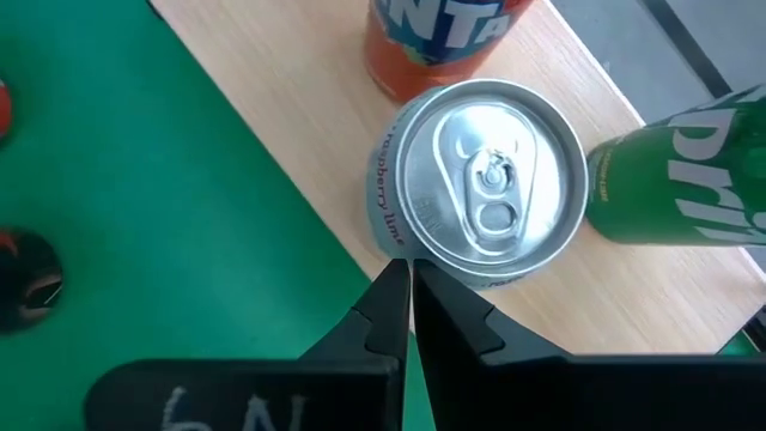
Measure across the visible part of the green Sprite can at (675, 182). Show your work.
Real size ≈ 6.1 cm
Opposite edges: (675, 114), (675, 244)
Size in the image = 244 - 114 = 130 px
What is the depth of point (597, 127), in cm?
24.2
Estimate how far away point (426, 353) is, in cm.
8.9
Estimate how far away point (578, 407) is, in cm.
3.7
